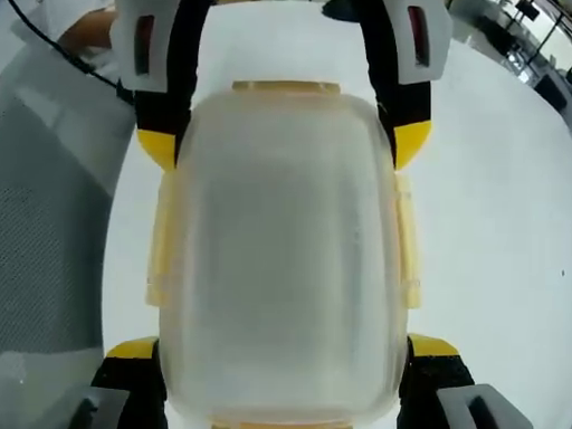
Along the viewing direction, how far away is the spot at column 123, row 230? It's roughly 16.7 centimeters from the lens.
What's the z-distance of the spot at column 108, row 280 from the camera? 15.3 centimeters or so.
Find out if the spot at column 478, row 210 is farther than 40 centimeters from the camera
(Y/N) N.
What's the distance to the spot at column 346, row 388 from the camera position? 8.7 centimeters, roughly.
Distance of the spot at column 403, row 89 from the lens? Close to 7.6 centimeters.
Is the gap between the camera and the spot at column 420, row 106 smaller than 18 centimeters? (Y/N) Y.
